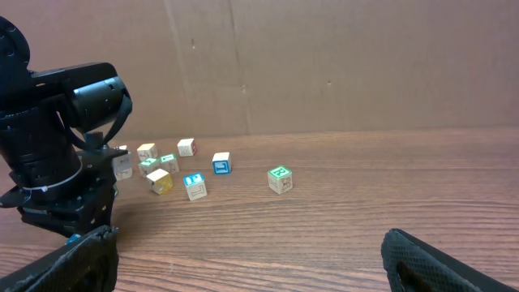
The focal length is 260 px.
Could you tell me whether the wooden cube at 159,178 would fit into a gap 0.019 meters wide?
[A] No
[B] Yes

A

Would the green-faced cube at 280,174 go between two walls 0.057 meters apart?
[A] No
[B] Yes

B

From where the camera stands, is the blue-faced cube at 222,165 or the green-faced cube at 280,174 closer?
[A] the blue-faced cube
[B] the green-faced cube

B

